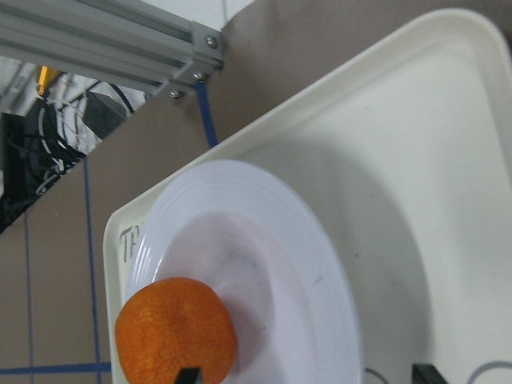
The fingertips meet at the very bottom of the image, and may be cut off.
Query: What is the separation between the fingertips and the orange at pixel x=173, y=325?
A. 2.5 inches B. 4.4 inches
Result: B.
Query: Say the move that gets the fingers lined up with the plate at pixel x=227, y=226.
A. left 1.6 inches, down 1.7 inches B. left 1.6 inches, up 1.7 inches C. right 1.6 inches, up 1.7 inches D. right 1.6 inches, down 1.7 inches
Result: B.
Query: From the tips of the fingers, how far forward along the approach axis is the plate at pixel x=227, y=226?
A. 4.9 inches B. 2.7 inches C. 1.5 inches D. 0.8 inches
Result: A.
